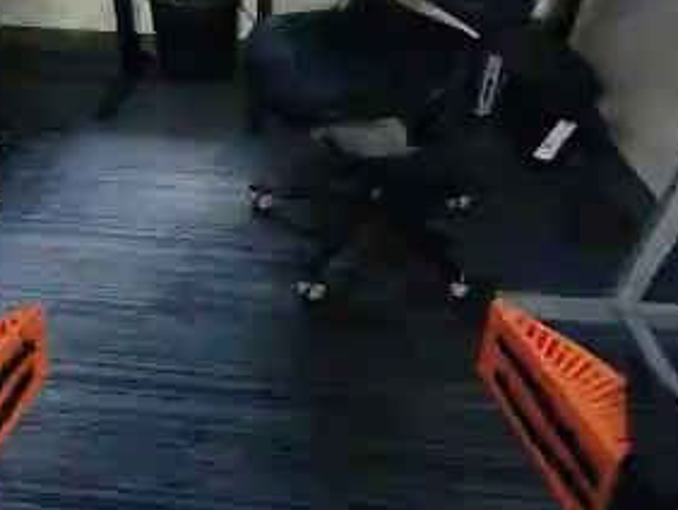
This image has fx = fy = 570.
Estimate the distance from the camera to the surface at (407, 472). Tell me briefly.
112 centimetres from the camera.
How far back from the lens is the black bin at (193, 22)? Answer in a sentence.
I'd estimate 201 centimetres.
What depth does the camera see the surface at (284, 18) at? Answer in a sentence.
It's 134 centimetres away.
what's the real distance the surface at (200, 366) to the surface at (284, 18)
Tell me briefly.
~84 centimetres
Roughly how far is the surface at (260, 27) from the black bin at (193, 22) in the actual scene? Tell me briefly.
Approximately 87 centimetres.
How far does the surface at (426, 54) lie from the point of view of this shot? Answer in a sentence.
It's about 124 centimetres away.
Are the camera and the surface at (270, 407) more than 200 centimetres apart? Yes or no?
no
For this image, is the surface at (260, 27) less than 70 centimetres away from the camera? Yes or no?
no
